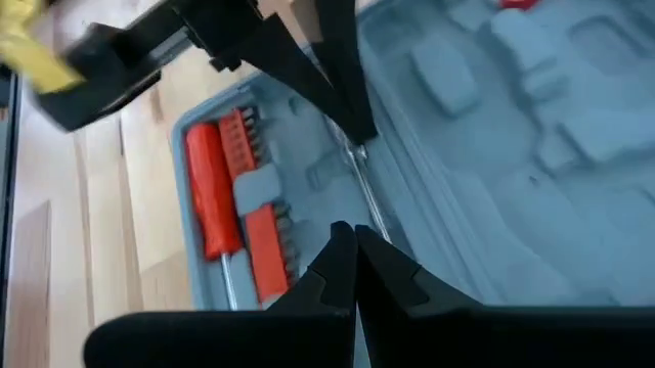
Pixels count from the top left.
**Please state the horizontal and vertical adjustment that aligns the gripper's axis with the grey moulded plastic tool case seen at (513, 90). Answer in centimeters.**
Go 8.6cm right and 4.1cm up.

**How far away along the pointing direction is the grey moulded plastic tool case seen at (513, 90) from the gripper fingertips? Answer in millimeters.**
80mm or so.

